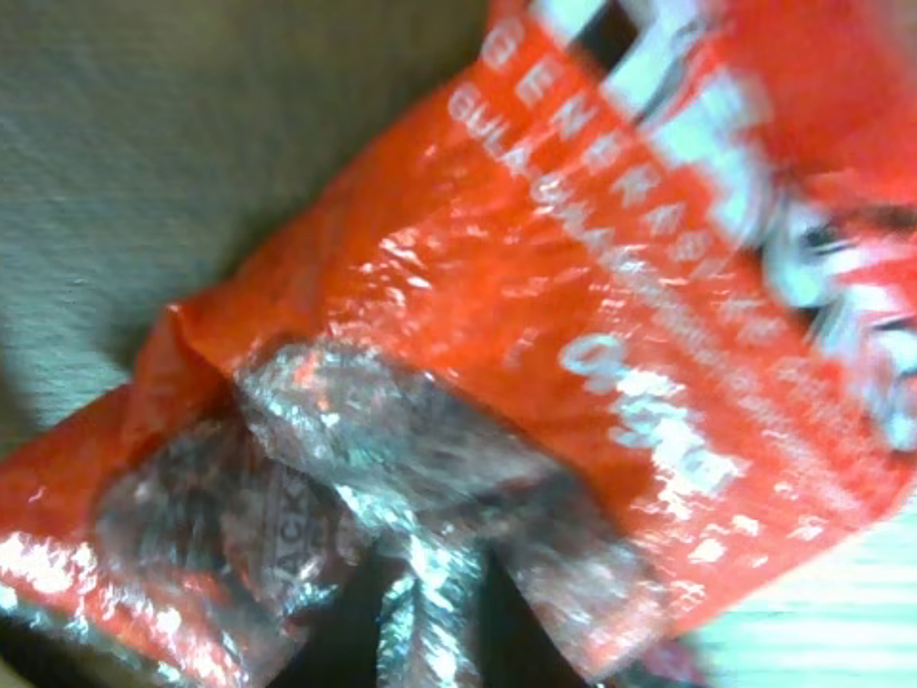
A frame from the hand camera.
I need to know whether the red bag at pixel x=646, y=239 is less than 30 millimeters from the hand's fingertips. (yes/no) no
